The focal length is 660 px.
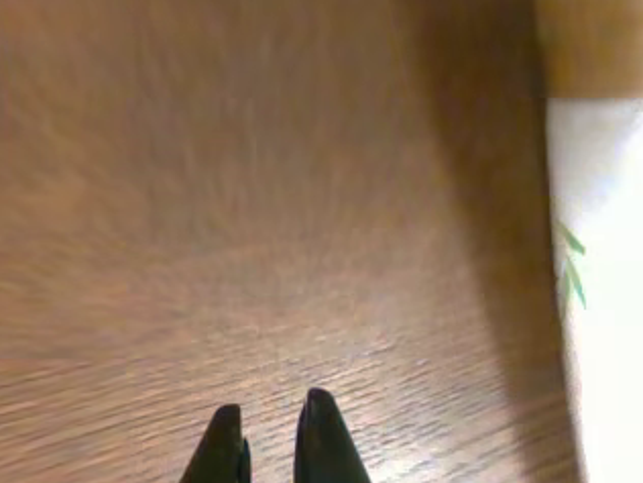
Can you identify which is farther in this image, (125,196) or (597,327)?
(597,327)

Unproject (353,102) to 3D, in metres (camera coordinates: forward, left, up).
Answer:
(0.163, -0.008, 0.034)

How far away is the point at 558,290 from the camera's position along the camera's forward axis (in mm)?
189

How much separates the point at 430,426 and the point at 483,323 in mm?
32

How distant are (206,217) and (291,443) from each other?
2.33 inches

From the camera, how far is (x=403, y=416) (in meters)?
0.18

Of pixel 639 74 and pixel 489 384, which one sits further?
pixel 489 384

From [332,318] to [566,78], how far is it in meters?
0.09

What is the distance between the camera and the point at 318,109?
0.521 feet

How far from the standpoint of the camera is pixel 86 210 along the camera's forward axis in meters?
0.14

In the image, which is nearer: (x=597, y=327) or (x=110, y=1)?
(x=110, y=1)

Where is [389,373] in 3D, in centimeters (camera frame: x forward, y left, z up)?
(17.7, -1.7, -3.4)

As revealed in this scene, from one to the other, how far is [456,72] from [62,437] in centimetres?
13.1

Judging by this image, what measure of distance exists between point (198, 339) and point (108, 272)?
2.6 cm

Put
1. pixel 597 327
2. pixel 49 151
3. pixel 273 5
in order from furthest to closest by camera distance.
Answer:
pixel 597 327 > pixel 273 5 > pixel 49 151

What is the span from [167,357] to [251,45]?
73 mm

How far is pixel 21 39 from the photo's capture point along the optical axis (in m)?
0.12

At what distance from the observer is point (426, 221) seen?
0.18 m

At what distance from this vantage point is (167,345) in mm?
147

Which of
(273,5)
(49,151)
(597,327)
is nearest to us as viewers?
(49,151)

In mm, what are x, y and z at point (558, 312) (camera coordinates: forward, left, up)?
(204, -70, -21)

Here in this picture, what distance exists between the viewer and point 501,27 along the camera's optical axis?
0.601ft

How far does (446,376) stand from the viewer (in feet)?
0.61
